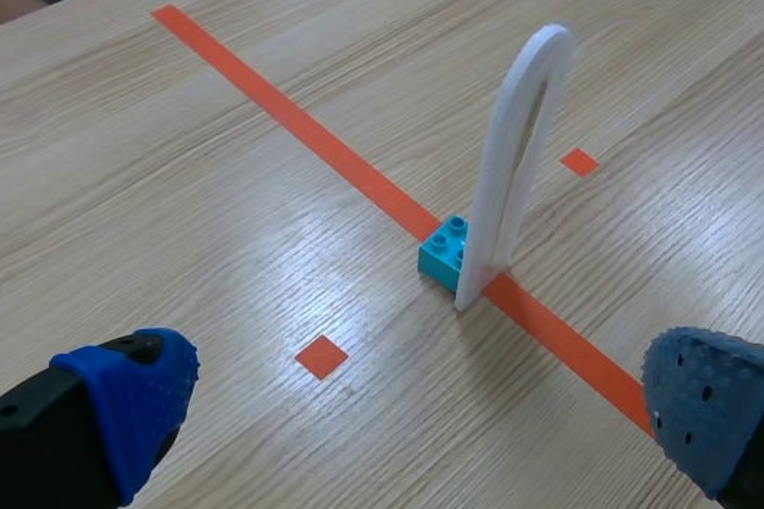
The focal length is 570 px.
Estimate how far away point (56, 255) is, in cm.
32.3
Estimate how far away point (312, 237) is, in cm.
33.1
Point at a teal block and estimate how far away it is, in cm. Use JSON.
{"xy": [446, 250], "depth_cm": 30.2}
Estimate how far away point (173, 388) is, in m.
0.102
